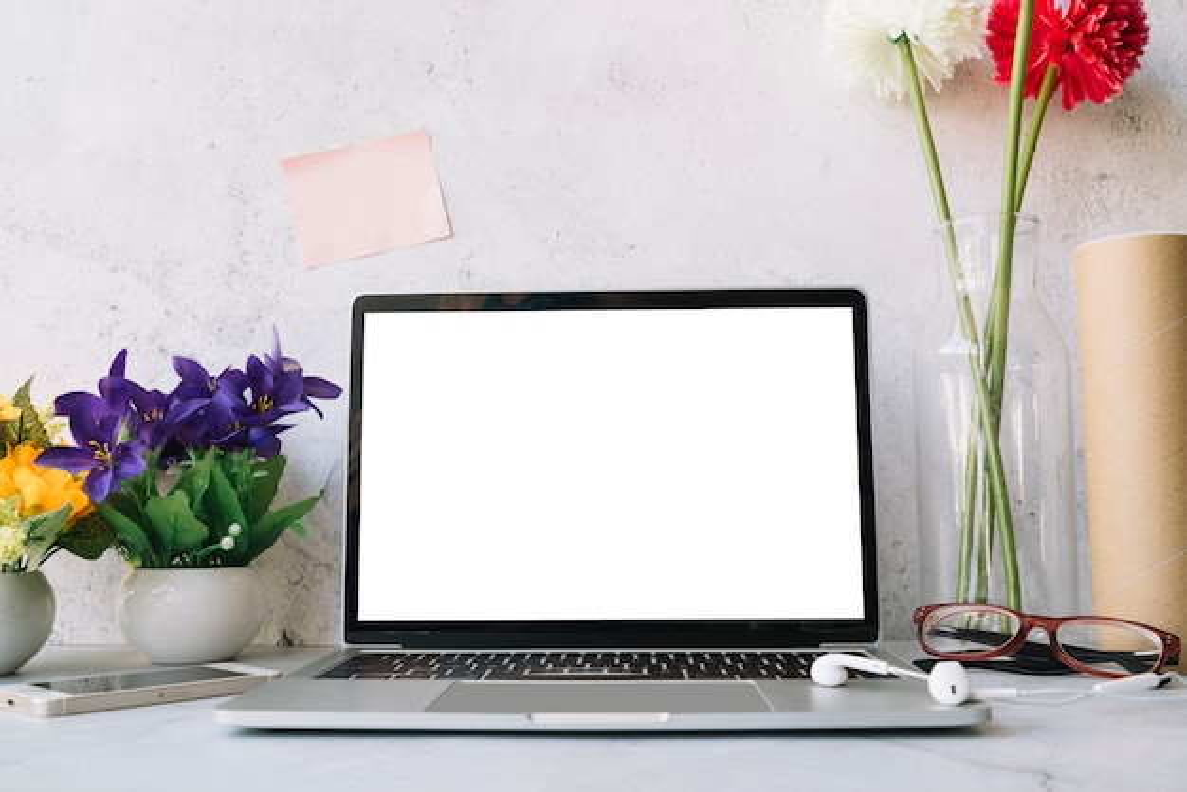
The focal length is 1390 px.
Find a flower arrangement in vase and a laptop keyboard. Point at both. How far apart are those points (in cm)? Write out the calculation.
Flower arrangement in vase: at (190, 493), depth ≈ 78.4 cm
Laptop keyboard: at (573, 666), depth ≈ 73.3 cm
Gap across the image ≈ 23.4 cm
Depth gap = 78.4 − 73.3 = 5.1 cm
Total distance = √(gap across the image² + depth gap²) = √(23.4² + 5.1²) = 23.9 cm
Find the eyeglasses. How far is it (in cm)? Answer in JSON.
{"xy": [1053, 643], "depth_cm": 73.0}
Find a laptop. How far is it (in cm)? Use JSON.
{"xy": [602, 516], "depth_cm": 80.0}
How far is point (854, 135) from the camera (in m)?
0.914
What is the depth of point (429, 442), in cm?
81.4
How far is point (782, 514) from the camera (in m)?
0.796
